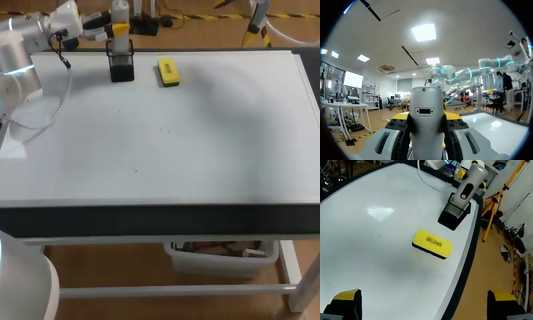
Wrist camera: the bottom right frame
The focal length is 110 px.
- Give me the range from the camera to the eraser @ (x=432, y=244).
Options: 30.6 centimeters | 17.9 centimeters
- 30.6 centimeters
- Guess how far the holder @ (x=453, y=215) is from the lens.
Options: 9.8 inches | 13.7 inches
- 13.7 inches
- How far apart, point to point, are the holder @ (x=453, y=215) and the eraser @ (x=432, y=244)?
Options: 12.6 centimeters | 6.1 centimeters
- 12.6 centimeters
